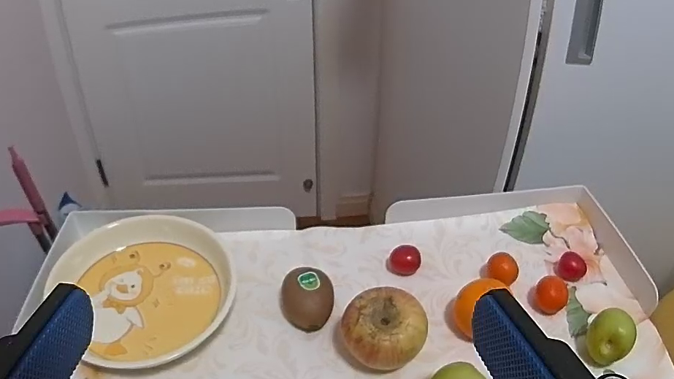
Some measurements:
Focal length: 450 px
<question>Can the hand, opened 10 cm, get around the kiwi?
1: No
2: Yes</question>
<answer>2: Yes</answer>
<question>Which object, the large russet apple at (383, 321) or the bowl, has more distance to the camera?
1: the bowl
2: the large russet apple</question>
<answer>1: the bowl</answer>
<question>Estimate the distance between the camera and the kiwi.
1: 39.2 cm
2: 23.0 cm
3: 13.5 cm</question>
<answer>1: 39.2 cm</answer>
